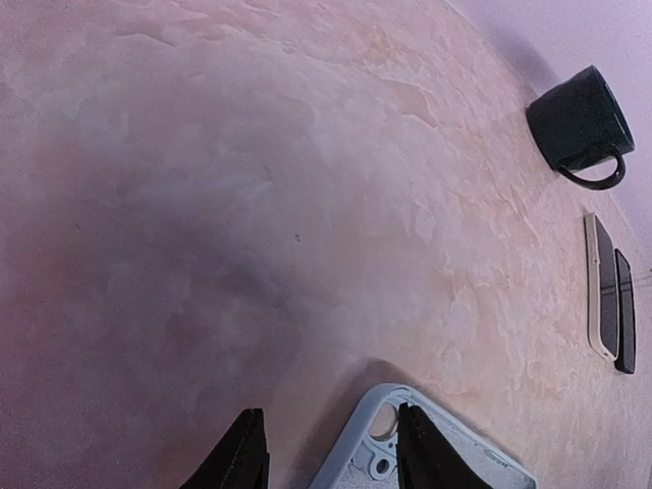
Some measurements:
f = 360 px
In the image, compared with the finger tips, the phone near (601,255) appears higher.
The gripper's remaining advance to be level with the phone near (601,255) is 198 millimetres.
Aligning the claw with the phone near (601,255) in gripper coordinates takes 283 millimetres to the right and 53 millimetres down.
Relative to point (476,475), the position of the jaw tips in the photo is higher.
